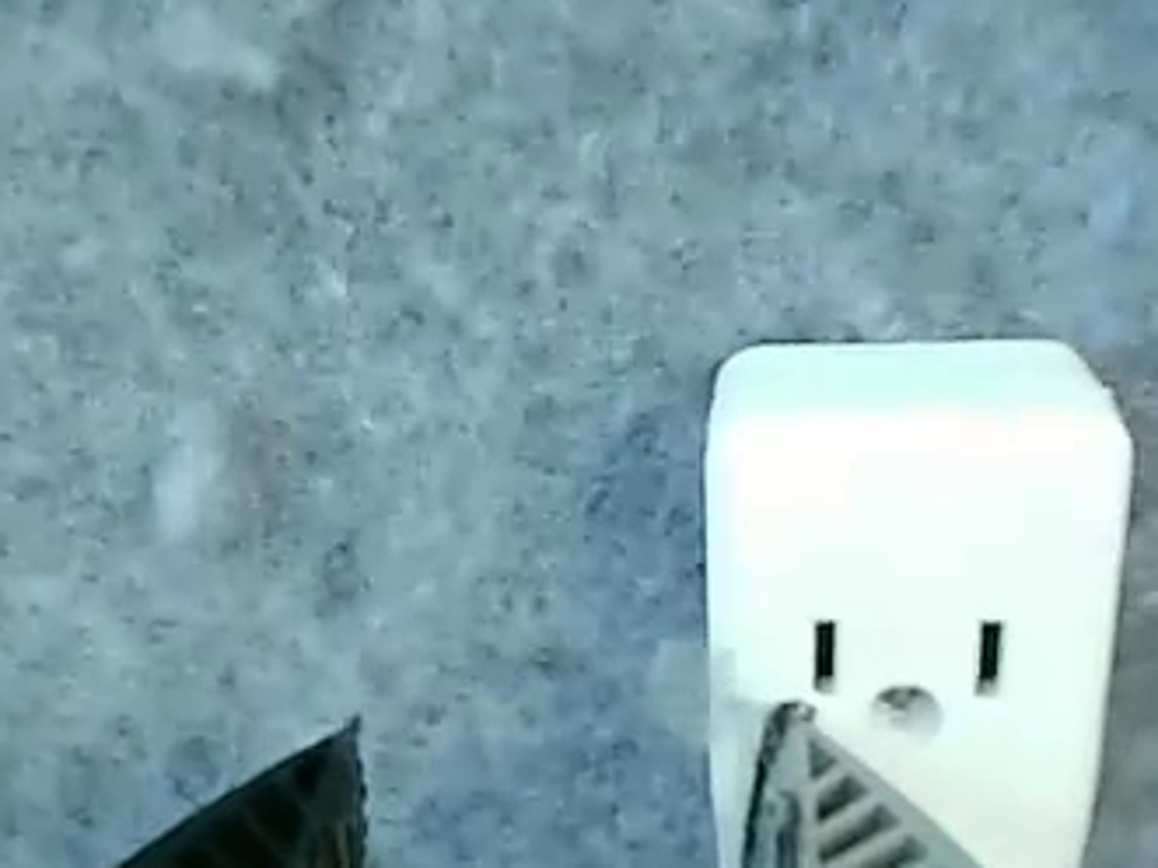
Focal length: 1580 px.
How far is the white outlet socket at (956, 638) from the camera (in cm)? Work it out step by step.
Physical span ≈ 3.3 cm
Edges: (708, 638), (1114, 638)
Apparent span = 1114 − 708 = 406 px
Depth = focal length × physical span ÷ apparent span = 1580 × 3.3 ÷ 406 = 12.8 cm
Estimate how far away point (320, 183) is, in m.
0.131
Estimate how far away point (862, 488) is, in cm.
12.7
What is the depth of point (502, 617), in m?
0.145
